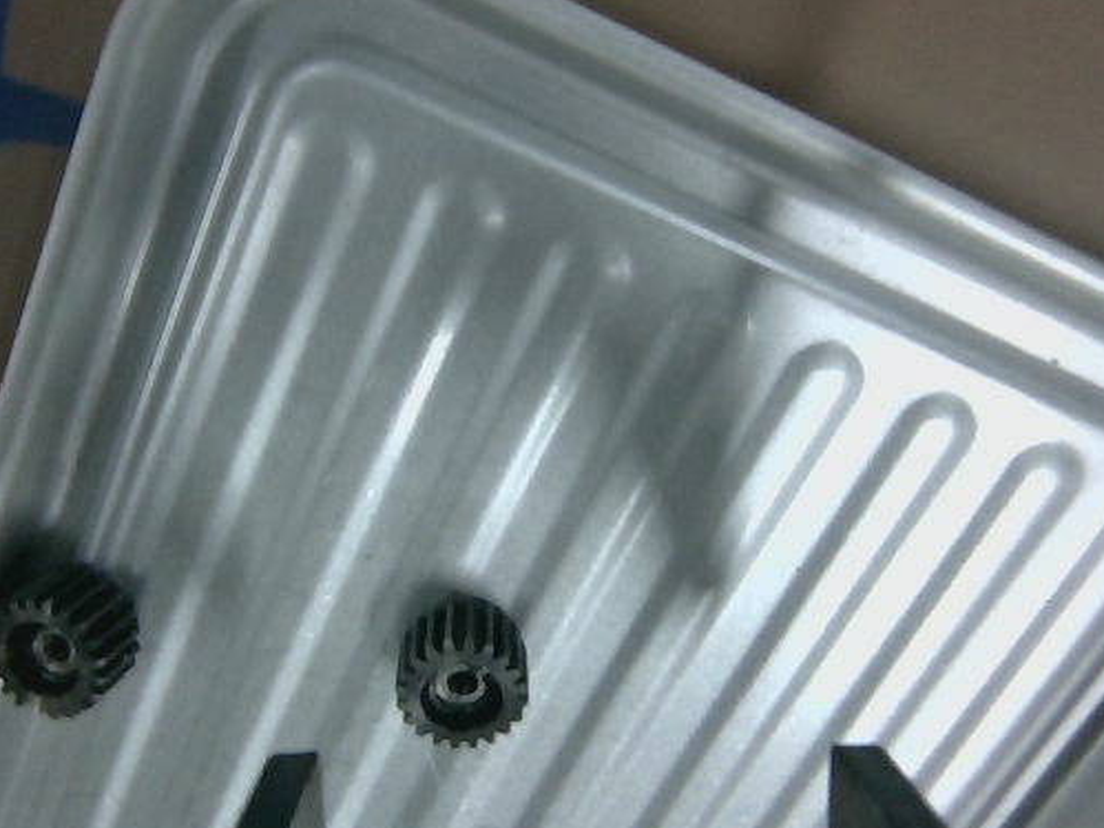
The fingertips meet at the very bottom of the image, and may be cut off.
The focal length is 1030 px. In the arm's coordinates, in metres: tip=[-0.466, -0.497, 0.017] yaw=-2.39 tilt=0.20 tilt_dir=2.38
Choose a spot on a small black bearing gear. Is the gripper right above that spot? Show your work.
Small black bearing gear: pixel (463, 682)
Spot straight below the gripper: (562, 716)
Offset right in the image ~ -0.017 m
Offset up in the image ~ 0.013 m
Image right, in the arm's axes = (cos(yaw), sin(yaw)) = (cos(-2.39), sin(-2.39)) = (-0.731, -0.683)
Image up, in the arm's axes = (-sin(yaw), cos(yaw)) = (0.683, -0.731)
Move = offset right * image right + offset up * image up = -0.017 * (-0.731, -0.683) + 0.013 * (0.683, -0.731) = (0.021, 0.002) m
New position = tip + move = (-0.466, -0.497) + (0.021, 0.002) = (-0.445, -0.495) m
Length of the move = sqrt(0.021**2 + 0.002**2) = 0.021 m
Lined up (within 0.02 m)? 0.021 >= 0.02, so no
